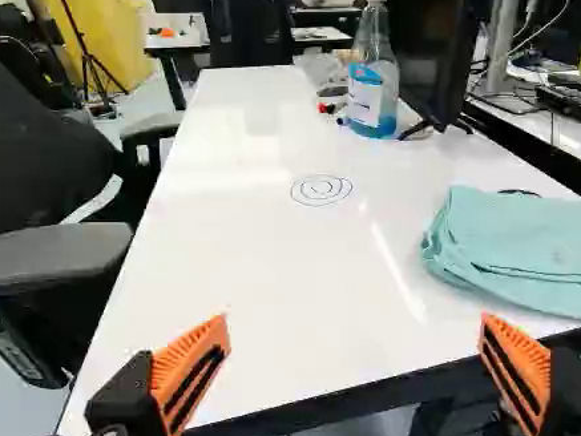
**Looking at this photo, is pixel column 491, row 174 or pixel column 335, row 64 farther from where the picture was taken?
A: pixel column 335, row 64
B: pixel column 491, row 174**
A

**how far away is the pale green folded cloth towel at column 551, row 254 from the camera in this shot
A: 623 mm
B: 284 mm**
B

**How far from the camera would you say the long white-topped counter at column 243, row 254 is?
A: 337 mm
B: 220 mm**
A

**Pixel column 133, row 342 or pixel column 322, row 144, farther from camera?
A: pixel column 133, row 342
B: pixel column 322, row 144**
B

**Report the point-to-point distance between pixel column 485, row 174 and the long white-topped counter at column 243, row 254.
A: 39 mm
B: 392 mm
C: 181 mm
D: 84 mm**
B

